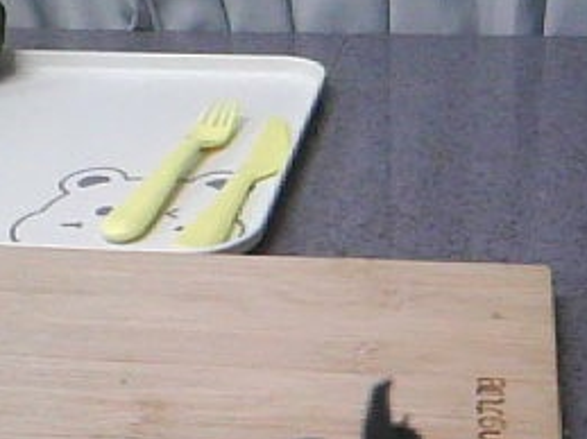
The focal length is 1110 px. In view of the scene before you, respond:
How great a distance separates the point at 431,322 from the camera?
438mm

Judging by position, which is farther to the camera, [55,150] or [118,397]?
[55,150]

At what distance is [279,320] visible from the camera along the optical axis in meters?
0.446

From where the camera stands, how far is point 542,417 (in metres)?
0.383

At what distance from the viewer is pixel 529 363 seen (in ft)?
1.351

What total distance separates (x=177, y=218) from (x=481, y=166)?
6.71 inches

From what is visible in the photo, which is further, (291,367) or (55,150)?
(55,150)

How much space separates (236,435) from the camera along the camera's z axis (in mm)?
384

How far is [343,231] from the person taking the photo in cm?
54.5

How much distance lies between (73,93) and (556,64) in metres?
0.319

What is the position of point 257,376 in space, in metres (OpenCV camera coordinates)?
(-0.013, 0.058, 0.413)

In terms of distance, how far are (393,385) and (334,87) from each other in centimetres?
34.9

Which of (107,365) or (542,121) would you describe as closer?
(107,365)

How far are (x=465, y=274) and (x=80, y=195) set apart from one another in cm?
22.0

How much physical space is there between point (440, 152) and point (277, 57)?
0.159 meters

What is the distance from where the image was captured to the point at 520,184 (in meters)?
0.585

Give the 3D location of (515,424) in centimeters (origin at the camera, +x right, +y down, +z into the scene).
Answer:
(7.6, 7.0, 38.0)

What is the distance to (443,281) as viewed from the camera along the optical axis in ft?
1.526

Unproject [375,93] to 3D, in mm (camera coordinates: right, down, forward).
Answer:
(52, -80, 710)

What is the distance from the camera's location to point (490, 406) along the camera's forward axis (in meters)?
0.390

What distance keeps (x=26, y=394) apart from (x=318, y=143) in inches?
11.05
